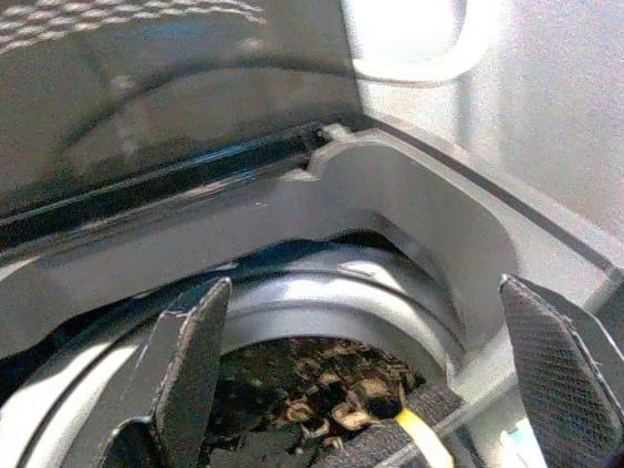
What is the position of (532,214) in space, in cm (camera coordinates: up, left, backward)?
(1.2, -12.8, -25.9)

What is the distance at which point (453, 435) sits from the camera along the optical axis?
16.3 centimetres

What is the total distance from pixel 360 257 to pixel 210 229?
0.152 meters

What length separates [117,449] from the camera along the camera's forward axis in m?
0.063

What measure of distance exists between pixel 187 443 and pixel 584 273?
209 mm

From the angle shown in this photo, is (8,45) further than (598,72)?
No

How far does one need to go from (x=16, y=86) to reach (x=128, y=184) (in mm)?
107

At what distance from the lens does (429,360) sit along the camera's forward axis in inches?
17.08

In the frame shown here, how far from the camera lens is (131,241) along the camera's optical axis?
38.2cm

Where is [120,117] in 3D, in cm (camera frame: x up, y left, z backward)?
(9.8, 16.1, -37.0)

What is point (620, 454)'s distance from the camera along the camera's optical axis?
0.066 metres

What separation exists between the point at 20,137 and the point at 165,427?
0.365 m

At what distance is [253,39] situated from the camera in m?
0.377

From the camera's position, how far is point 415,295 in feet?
1.363

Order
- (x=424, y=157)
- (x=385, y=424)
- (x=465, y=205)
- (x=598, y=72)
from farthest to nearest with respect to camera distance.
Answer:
(x=598, y=72) > (x=424, y=157) > (x=465, y=205) > (x=385, y=424)

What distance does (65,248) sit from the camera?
36.8cm

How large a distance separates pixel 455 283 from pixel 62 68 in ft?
1.111

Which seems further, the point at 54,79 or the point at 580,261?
the point at 54,79

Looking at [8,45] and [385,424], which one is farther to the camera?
[8,45]

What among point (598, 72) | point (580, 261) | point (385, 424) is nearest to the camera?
point (385, 424)

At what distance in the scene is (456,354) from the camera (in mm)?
402

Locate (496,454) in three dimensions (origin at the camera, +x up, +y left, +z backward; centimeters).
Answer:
(-7.8, -6.5, -15.7)

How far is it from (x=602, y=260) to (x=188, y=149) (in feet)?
1.060
